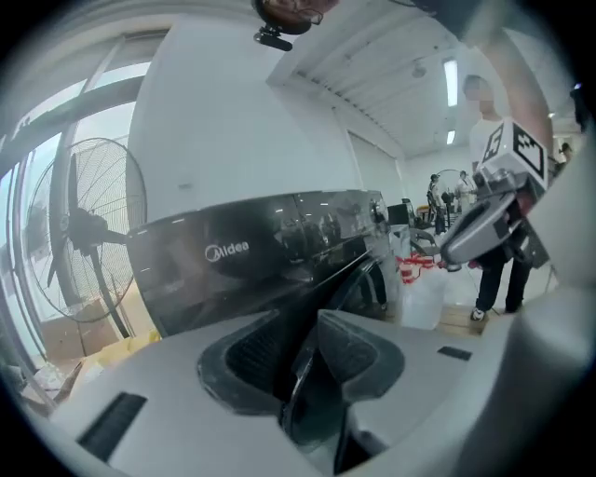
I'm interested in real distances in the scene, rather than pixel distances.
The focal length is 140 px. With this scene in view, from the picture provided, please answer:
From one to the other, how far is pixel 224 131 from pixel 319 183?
1.038 metres

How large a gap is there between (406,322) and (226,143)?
60.88 inches

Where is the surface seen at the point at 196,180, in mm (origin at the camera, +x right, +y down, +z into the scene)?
(-681, -402, 771)

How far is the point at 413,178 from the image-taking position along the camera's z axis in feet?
12.586

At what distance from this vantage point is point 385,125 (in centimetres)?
245.7

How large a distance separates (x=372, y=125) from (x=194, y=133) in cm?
360.5

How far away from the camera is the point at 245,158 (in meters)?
0.981

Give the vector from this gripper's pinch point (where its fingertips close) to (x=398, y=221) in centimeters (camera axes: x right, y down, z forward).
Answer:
(164.7, -37.0, 190.9)

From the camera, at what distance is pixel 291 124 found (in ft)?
4.245

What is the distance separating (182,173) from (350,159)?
216.7cm

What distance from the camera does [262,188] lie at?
105.7cm

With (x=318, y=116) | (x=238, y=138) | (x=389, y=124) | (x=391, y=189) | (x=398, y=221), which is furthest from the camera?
(x=391, y=189)

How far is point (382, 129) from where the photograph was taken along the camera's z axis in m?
2.659

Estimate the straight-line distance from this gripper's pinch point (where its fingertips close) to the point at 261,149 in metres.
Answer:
1.315

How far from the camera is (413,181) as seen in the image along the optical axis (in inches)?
151.78

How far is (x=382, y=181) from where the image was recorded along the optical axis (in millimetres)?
2862

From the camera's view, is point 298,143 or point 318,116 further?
point 318,116

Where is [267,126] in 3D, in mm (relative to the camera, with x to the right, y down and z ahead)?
(-293, -1103, 1114)

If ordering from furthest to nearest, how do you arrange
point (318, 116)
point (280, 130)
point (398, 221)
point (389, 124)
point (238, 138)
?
1. point (389, 124)
2. point (398, 221)
3. point (318, 116)
4. point (280, 130)
5. point (238, 138)

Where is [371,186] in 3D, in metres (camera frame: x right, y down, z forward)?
(1.421, -1.045, 2.446)

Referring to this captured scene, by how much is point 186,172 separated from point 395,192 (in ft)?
14.936

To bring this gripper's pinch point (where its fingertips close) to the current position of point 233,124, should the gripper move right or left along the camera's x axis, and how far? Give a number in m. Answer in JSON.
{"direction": "left", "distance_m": 0.554}

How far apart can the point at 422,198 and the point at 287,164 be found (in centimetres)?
515.7

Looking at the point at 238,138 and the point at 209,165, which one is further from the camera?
the point at 238,138

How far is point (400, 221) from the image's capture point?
78.00 inches

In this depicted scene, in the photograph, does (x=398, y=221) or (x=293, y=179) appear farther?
(x=398, y=221)
